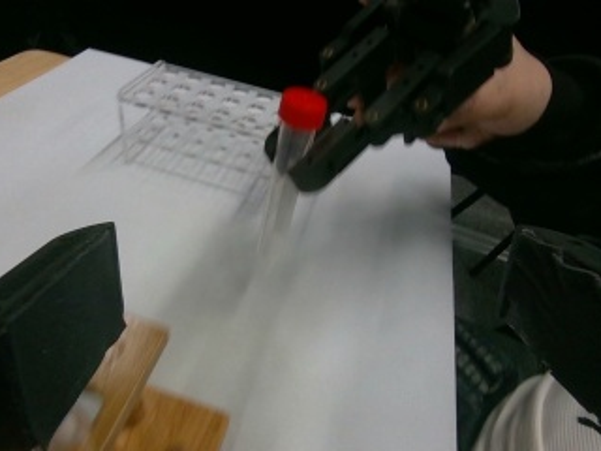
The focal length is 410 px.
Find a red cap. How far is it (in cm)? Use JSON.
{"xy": [303, 104], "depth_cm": 17.8}
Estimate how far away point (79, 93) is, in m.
0.479
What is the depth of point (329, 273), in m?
0.328
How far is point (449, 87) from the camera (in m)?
0.187
